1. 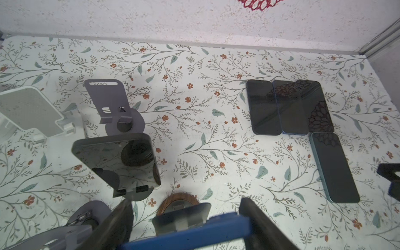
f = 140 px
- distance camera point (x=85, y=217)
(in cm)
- Roughly 24.3 cm from the viewpoint.
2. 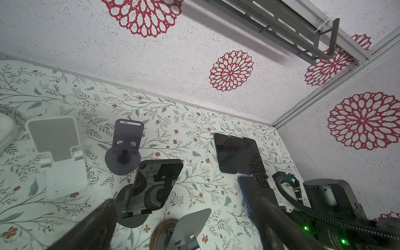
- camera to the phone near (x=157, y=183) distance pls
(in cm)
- Maybe 23.2 cm.
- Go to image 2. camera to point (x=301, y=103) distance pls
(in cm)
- Somewhere near 76.2 cm.
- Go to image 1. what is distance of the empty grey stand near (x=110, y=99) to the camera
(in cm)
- I'd estimate 24.0 cm.
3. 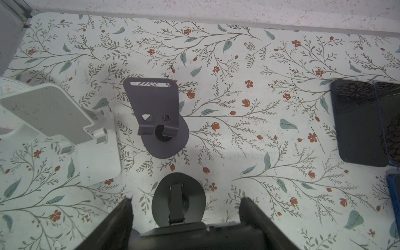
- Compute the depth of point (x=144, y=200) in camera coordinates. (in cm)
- Depth: 22.0 cm.
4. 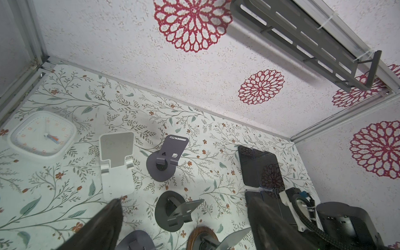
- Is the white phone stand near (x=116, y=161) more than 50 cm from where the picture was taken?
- No
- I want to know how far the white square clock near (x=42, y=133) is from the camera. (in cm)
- Depth: 26.9 cm.
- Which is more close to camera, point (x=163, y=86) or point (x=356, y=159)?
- Point (x=163, y=86) sits closer.
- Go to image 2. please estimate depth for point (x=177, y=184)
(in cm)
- Its depth is about 38.3 cm.
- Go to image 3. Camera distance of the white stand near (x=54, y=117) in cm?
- The camera is 16.1 cm from the white stand near (x=54, y=117).
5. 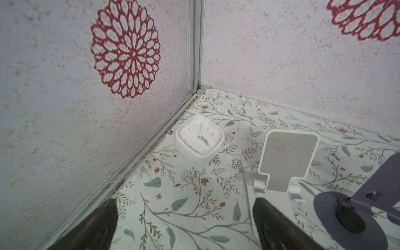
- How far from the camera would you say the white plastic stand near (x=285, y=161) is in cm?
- About 20.3 cm.
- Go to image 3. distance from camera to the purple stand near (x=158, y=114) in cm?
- Looks like 18.4 cm.
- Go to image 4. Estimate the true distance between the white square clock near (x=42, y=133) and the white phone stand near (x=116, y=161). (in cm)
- ~15.7 cm
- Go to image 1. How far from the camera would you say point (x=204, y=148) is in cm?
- Roughly 32.3 cm from the viewpoint.
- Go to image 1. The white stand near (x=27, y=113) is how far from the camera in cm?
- 21.2 cm from the camera.
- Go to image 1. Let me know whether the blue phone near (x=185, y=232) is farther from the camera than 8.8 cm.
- No
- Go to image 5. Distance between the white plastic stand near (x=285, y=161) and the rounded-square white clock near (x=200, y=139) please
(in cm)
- About 14.8 cm, straight-line.
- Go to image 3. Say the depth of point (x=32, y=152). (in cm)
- About 22.8 cm.
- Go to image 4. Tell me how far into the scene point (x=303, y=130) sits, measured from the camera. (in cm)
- Roughly 84.3 cm.
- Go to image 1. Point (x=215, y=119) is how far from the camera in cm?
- It's about 35.2 cm away.
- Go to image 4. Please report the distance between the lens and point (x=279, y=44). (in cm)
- Close to 35.2 cm.
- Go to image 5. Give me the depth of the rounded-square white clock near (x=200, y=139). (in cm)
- That's 29.4 cm.
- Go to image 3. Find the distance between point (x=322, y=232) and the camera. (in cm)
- Around 22.2 cm.
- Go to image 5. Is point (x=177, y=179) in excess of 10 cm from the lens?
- Yes
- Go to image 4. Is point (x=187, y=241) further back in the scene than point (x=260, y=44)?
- No
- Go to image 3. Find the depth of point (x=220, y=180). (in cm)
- The depth is 23.4 cm.
